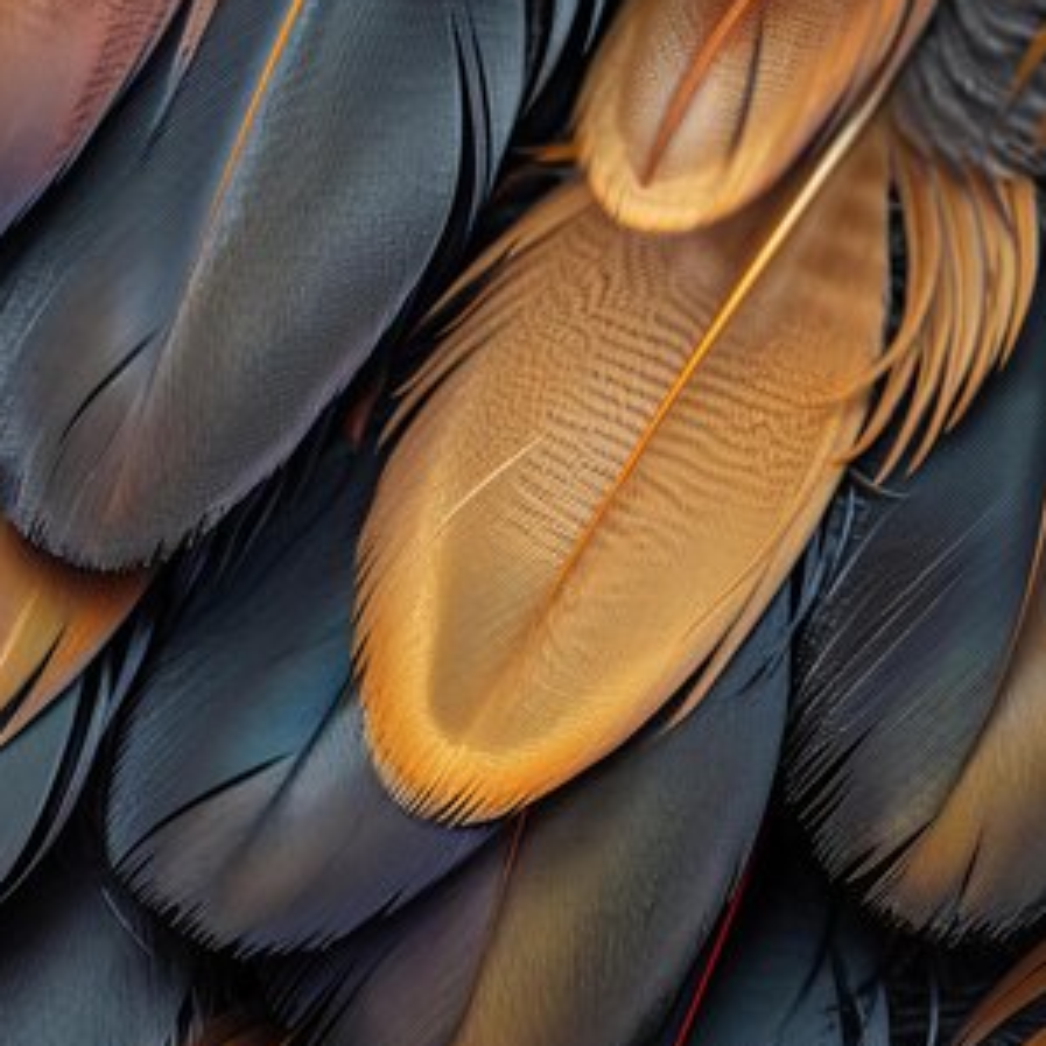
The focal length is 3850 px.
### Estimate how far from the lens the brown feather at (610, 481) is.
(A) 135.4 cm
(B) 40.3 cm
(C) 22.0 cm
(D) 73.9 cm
C

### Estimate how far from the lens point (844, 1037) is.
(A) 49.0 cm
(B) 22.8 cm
B

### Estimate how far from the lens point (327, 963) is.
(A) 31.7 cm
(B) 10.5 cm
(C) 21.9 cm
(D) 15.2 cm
C

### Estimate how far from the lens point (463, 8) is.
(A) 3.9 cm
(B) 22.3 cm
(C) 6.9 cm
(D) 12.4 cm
B

